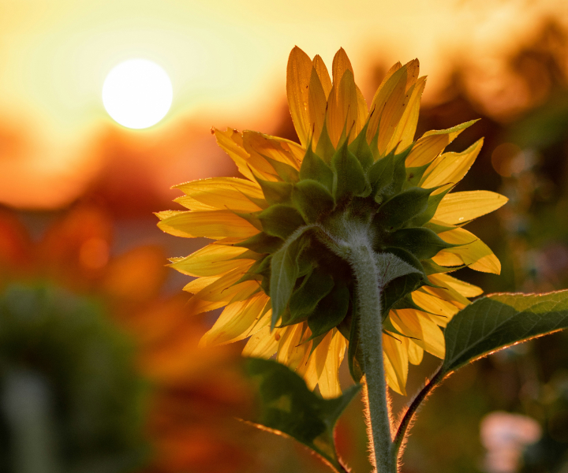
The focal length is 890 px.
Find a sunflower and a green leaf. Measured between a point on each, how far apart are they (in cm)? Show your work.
Sunflower: pixel (316, 213), depth ≈ 41.8 cm
Green leaf: pixel (285, 273), depth ≈ 38.6 cm
Difference in the image plane ≈ 3.1 cm
Depth difference = 41.8 - 38.6 = 3.2 cm
Total distance = √(difference in the image plane² + depth difference²) = √(3.1² + 3.2²) = 4.5 cm
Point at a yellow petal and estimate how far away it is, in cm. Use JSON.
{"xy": [207, 225], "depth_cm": 44.7}
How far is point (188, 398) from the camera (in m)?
0.348
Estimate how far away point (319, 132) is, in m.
0.442
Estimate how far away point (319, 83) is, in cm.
44.4
